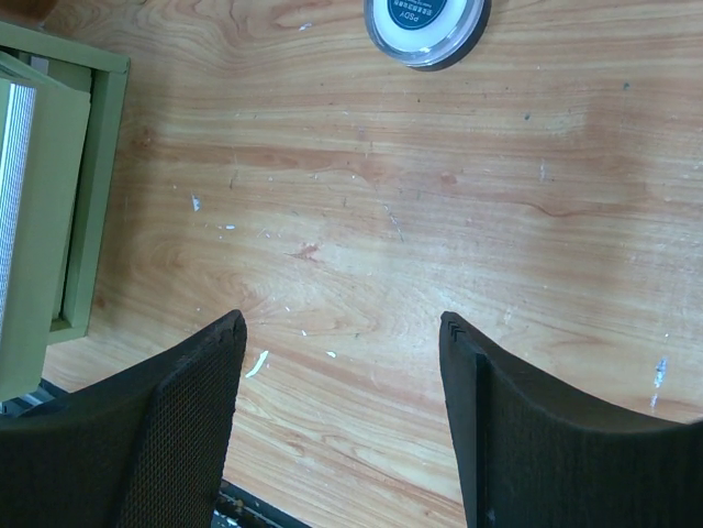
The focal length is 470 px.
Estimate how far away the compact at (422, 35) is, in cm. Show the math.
Actual size ~ 5.9 cm
Opposite edges: (370, 35), (480, 35)
Apparent size = 480 - 370 = 110 px
Depth = focal length * actual size / apparent size = 470 * 5.9 / 110 = 25.2 cm
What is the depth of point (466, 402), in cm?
11.0
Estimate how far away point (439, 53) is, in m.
0.24
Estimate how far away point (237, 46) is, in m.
0.34
